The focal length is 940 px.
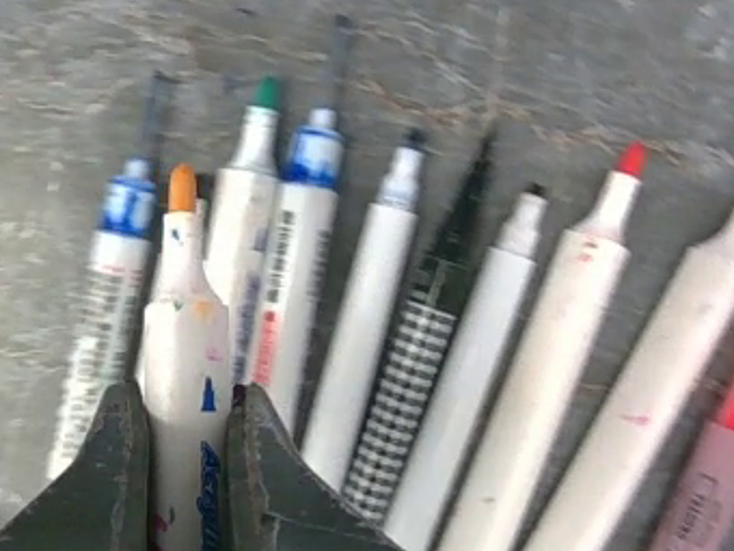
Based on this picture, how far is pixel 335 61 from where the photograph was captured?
0.641ft

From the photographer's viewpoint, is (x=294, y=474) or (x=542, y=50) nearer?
(x=294, y=474)

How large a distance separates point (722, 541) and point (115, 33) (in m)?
0.159

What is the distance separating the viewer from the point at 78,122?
7.60 inches

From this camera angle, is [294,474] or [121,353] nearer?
[294,474]

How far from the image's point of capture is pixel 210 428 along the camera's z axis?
11.9 cm

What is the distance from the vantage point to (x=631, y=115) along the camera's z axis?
0.199m

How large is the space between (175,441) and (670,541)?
120 mm

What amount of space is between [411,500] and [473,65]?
8.9 centimetres

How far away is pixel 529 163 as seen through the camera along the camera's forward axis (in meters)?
0.198

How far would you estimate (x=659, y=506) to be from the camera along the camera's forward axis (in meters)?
0.200

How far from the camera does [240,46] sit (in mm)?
194

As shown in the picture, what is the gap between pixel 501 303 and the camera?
19.2 centimetres

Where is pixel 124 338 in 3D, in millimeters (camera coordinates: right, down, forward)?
(-51, 13, 188)

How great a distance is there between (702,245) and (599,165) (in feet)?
0.084

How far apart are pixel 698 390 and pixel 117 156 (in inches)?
5.03

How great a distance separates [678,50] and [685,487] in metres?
0.086

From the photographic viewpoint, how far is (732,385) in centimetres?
19.6

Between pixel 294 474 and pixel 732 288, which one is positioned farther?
pixel 732 288

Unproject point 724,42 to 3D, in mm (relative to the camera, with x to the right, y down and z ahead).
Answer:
(69, -46, 199)

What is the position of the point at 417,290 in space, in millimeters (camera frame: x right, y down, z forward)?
(9, 3, 191)
